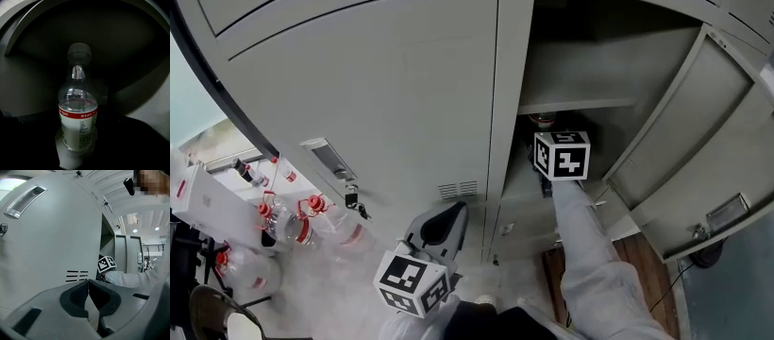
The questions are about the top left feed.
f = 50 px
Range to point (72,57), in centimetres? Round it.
about 7cm
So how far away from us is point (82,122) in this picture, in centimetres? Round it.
about 5cm
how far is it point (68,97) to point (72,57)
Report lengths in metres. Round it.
about 0.06m
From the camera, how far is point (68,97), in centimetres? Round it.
about 6cm
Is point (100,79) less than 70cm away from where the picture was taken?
yes
